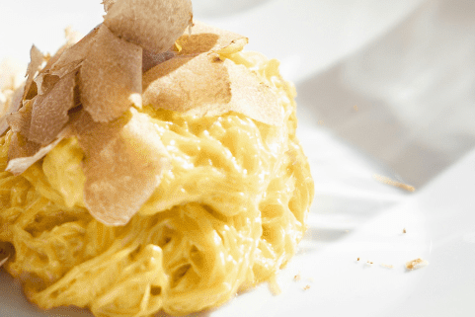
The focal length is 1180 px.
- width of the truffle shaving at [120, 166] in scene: 0.02 m
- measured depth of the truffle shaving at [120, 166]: 0.30 m
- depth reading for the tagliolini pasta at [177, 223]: 0.33 m
